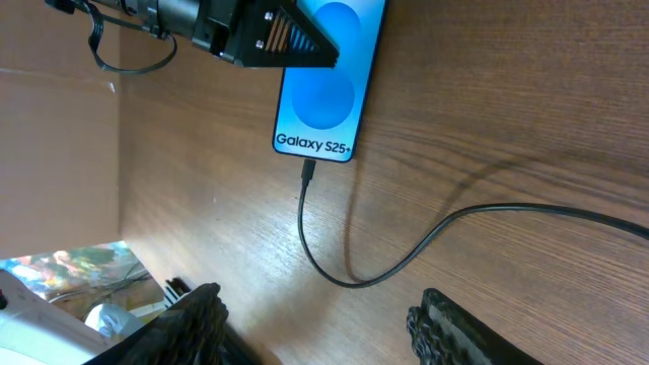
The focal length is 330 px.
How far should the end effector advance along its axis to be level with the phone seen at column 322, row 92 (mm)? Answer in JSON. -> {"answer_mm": 228}
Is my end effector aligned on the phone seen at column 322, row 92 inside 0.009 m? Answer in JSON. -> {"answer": false}
